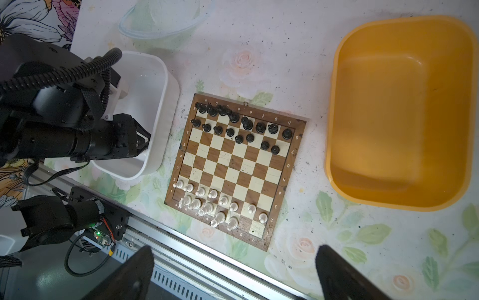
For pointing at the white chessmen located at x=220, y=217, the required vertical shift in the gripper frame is down.
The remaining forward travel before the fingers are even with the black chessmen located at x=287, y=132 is 8.6 inches.
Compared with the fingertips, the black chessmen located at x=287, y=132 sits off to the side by 3.7 inches to the right.
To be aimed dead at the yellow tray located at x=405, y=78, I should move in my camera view up.
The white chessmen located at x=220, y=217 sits 9.6 inches from the gripper's fingertips.
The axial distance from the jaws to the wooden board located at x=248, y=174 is 8.6 inches.
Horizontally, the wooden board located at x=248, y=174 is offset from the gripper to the right.
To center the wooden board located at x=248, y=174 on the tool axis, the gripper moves 1.2 inches to the right and 3.4 inches down.
